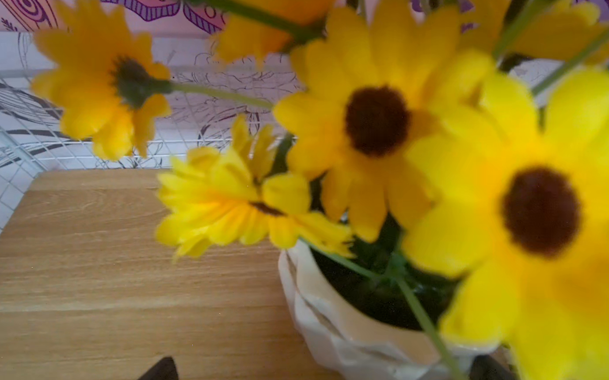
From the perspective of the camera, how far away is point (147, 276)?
178 mm

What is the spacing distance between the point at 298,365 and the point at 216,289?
0.060m

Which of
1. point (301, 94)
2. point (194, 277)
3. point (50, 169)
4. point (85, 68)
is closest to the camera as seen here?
point (301, 94)

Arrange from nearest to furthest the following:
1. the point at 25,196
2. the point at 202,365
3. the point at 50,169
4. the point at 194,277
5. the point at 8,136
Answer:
the point at 202,365 < the point at 194,277 < the point at 25,196 < the point at 50,169 < the point at 8,136

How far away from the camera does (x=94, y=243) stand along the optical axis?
0.194m

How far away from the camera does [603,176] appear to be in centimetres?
4.5

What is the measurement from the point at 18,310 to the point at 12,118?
0.644ft

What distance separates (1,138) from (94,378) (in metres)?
0.232

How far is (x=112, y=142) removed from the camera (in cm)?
9.0

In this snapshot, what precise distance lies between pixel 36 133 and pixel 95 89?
9.99 inches

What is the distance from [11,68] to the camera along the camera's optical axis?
0.333 metres

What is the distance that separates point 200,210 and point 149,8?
14.56 inches

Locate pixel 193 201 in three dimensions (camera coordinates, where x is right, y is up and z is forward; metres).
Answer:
(-0.025, -0.003, 0.071)

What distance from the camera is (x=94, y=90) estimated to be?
8.7 cm

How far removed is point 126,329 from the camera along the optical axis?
0.161 m

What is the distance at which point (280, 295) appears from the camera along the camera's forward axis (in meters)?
0.166

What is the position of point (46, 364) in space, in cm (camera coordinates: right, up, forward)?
(-12.8, -8.2, 15.5)

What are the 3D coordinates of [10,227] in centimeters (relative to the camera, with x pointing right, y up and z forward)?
(-18.9, -2.3, 20.6)

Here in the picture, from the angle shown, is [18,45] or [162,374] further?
[18,45]

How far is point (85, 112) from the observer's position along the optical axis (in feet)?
0.282

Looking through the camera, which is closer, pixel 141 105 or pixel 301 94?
pixel 301 94

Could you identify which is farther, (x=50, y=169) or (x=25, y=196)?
(x=50, y=169)
